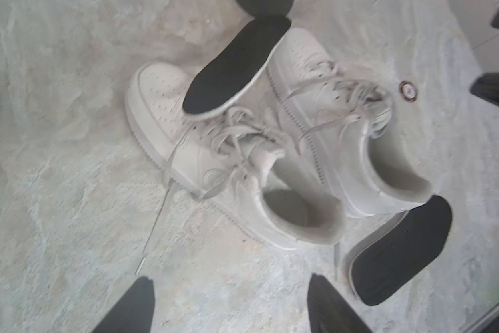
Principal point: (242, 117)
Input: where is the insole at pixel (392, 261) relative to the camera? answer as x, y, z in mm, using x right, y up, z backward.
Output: 229, -173, -385
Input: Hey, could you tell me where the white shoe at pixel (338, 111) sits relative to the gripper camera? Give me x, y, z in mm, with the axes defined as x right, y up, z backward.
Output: 129, 24, -329
